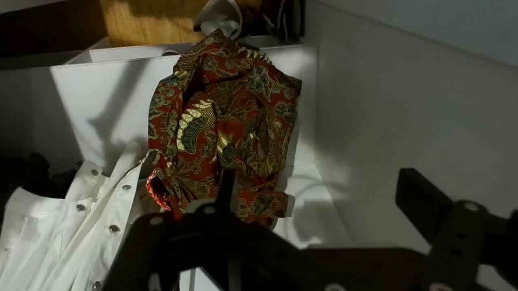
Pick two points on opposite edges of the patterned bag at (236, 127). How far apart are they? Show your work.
Physical span ≈ 32.9 cm
Endpoints: (149, 118), (290, 134)
Span in the image = √((290 − 149)² + (134 − 118)²) = 142 px
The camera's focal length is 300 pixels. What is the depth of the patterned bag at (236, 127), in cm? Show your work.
Distance = focal length × physical span ÷ span in the image = 300 × 32.9 ÷ 142 = 69.5 cm
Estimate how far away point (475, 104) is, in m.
0.325
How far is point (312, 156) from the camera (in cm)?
97.0
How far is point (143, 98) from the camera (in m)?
0.813
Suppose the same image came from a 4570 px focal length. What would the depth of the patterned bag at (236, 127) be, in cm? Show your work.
Distance = focal length × physical span ÷ span in the image = 4570 × 32.9 ÷ 142 = 1058.8 cm
